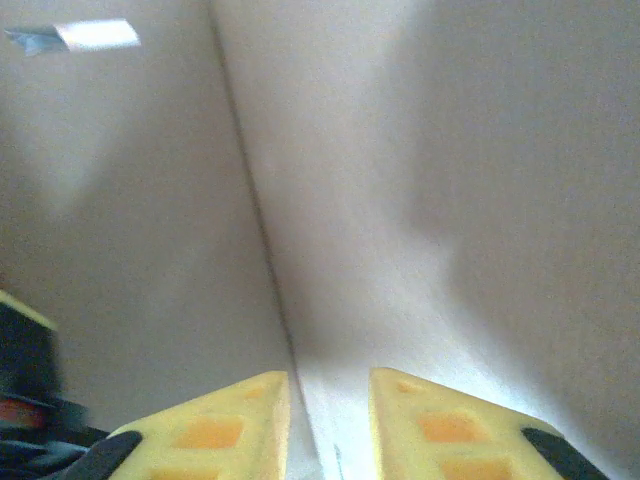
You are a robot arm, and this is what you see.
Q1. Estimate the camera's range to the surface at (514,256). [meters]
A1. I'd estimate 0.084m.

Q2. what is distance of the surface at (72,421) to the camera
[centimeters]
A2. Roughly 16.0cm from the viewpoint.

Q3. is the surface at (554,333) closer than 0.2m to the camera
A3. Yes.

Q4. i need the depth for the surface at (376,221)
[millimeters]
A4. Its depth is about 133mm.

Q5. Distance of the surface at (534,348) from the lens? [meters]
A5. It's about 0.085m away.

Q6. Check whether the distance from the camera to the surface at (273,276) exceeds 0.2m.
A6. Yes.

